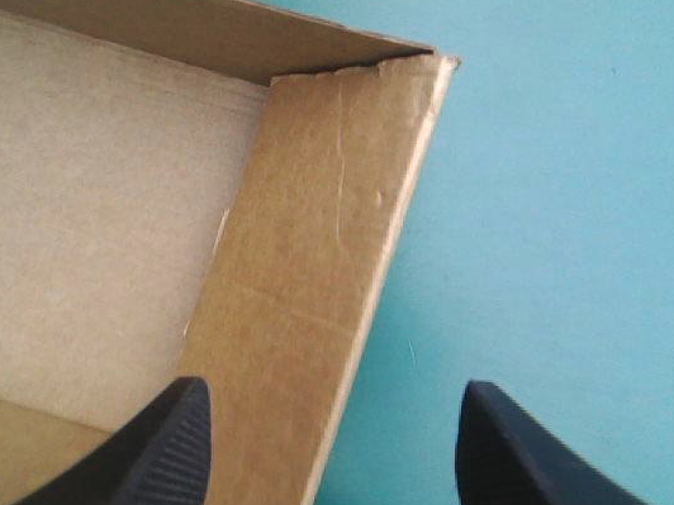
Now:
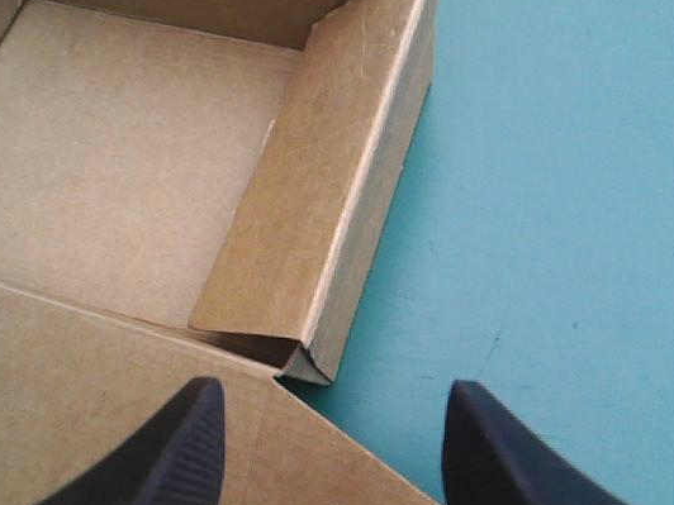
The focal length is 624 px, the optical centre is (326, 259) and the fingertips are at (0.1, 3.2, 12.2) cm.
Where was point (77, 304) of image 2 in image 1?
[8, 405]
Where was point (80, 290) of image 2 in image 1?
[9, 388]
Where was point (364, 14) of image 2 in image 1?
[340, 120]
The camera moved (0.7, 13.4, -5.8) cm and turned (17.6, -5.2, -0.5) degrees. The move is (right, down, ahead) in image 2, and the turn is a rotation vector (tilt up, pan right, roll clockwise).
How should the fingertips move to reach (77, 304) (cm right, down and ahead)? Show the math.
In image 1: (8, 405)
Lens distortion: small
Corrected for the turn = (8, 405) rotated by (-17.6, 5.2, 0.5) degrees = (39, 615)
Disparity in y = 615 - 304 = 311 px
Pixels from centre = 615 - 259 = 356 px
Depth = (focal length * move down - pixels from centre * move ahead) / disparity = (624 * 13.4 - 356 * (-5.8)) / 311 = (8361.6 - (-2064.8)) / 311 = 10426.4 / 311 = 33.5 cm
Right of the camera = (x - centre x) * depth / focal length = (77 - 326) * 33.5 / 624 = -13.4 cm
Down from the camera = (y - centre y) * depth / focal length = (304 - 259) * 33.5 / 624 = 2.4 cm
From the fingertips = (right, down, depth) - fingertips = (-13.4, 2.4, 33.5) - (0.1, 3.2, 12.2) = (-13.5, -0.8, 21.3) cm
Would closing now pinch that exact spot? no
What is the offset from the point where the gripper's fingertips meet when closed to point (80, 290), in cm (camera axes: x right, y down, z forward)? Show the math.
In image 1: (9, 388)
Lens distortion: small
Corrected for the turn = (9, 388) rotated by (-17.6, 5.2, 0.5) degrees = (43, 595)
Disparity in y = 595 - 290 = 305 px
Pixels from centre = 595 - 259 = 336 px
Depth = (focal length * move down - pixels from centre * move ahead) / disparity = (624 * 13.4 - 336 * (-5.8)) / 305 = (8361.6 - (-1948.8)) / 305 = 10310.4 / 305 = 33.8 cm
Right of the camera = (x - centre x) * depth / focal length = (80 - 326) * 33.8 / 624 = -13.3 cm
Down from the camera = (y - centre y) * depth / focal length = (290 - 259) * 33.8 / 624 = 1.7 cm
From the fingertips = (right, down, depth) - fingertips = (-13.3, 1.7, 33.8) - (0.1, 3.2, 12.2) = (-13.4, -1.5, 21.6) cm
Would closing now pinch that exact spot? no
